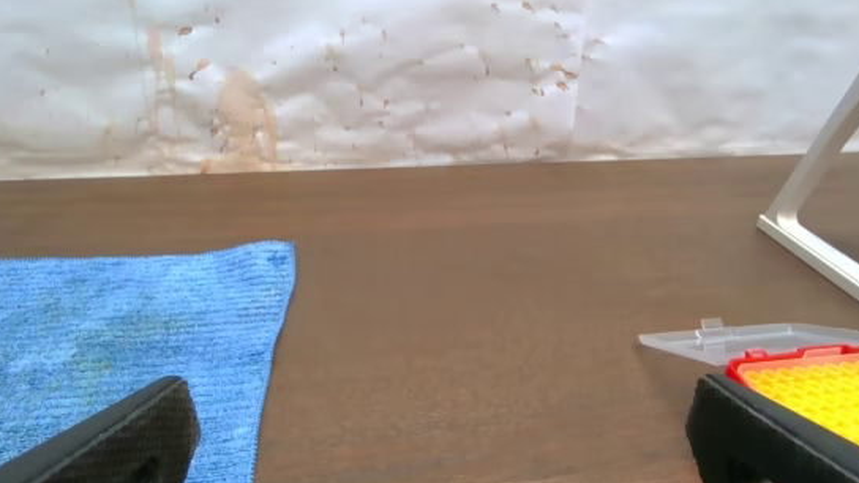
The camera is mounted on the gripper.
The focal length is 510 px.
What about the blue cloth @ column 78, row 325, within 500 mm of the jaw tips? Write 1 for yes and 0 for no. 1
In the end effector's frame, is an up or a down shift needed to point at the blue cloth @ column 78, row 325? down
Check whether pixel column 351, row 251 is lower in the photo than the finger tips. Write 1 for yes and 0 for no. 0
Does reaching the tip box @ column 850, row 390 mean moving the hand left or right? right
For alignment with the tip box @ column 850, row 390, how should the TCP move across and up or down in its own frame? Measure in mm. right: 216 / down: 129
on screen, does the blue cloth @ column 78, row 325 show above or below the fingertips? above
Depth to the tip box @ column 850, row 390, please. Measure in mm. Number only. 272
